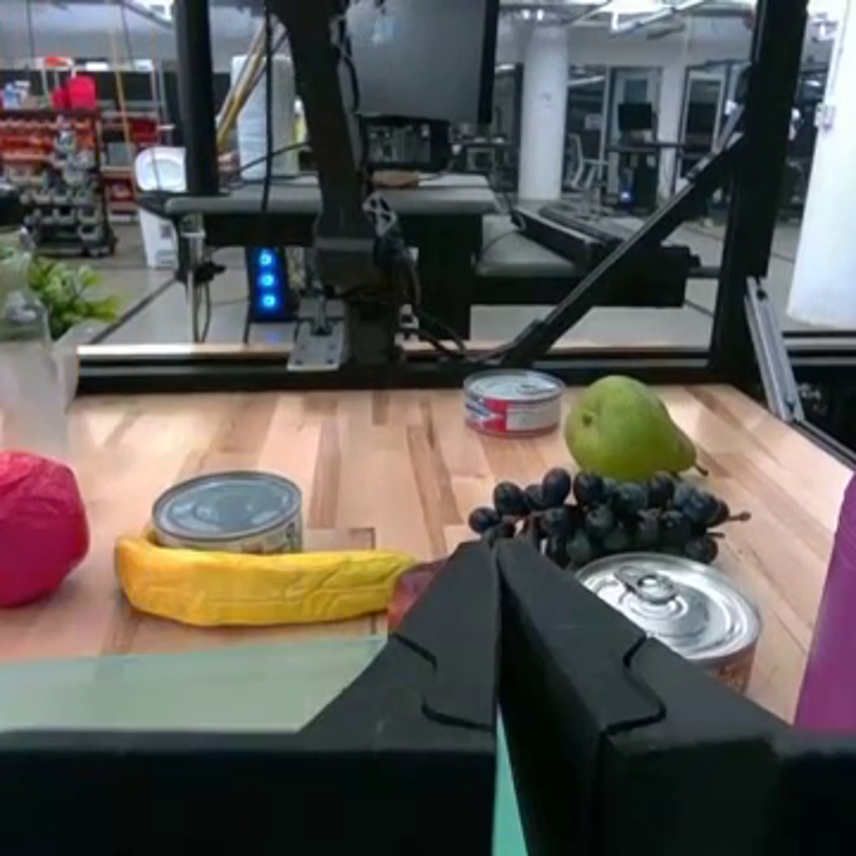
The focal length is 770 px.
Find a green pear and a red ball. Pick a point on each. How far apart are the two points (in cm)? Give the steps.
Green pear: pixel (626, 441), depth ≈ 52.5 cm
Red ball: pixel (8, 510), depth ≈ 38.0 cm
Gap across the image ≈ 34.6 cm
Depth gap = 52.5 − 38.0 = 14.5 cm
Total distance = √(gap across the image² + depth gap²) = √(34.6² + 14.5²) = 37.5 cm
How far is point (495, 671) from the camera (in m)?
0.069
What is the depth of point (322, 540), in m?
0.479
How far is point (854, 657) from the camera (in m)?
0.248
